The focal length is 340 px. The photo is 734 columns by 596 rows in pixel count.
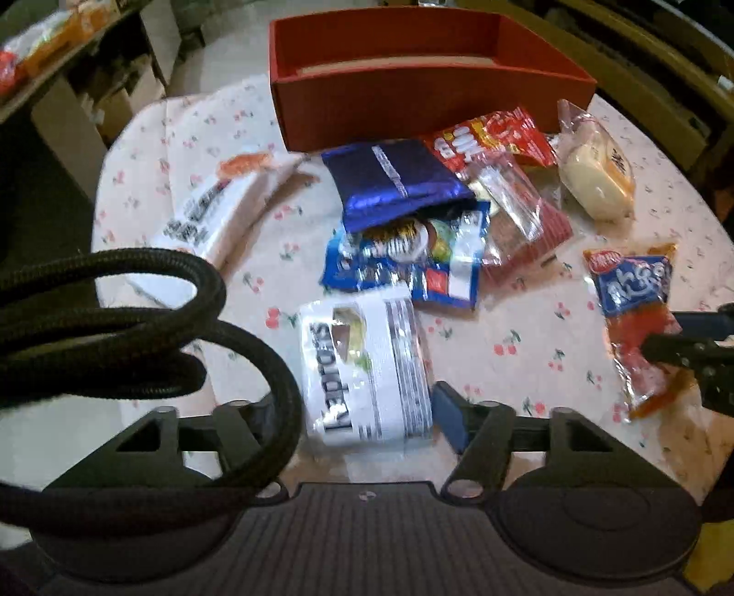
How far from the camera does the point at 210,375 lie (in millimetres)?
172

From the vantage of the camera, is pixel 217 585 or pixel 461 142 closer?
pixel 217 585

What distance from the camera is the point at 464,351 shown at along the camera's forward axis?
0.587ft

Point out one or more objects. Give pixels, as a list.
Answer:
- black cable (137, 321)

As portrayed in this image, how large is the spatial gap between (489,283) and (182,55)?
1.653 meters

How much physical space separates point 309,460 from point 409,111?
24.2cm

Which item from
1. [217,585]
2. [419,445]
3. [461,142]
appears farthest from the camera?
[461,142]

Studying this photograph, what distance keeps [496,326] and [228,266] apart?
0.538 ft

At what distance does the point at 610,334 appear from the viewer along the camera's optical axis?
0.594ft

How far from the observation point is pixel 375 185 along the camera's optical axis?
0.197 meters

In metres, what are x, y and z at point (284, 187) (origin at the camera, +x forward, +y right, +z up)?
(0.229, -0.058, 0.085)

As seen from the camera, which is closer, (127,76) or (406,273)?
(406,273)

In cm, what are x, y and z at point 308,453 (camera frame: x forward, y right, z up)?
(15.7, -2.8, -7.2)

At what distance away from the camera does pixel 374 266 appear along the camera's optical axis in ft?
0.610

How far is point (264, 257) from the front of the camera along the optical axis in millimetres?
203

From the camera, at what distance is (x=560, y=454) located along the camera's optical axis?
0.211 feet

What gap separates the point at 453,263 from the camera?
0.181 metres

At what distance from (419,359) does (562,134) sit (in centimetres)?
19.5
